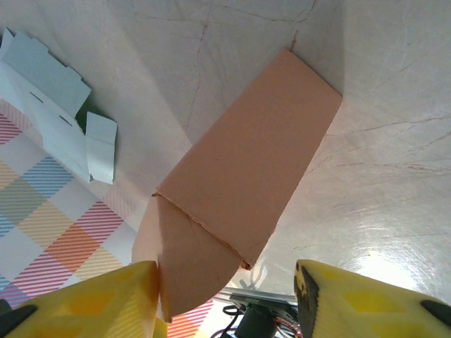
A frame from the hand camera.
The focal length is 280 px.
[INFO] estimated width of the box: 0.04m
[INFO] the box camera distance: 0.11m
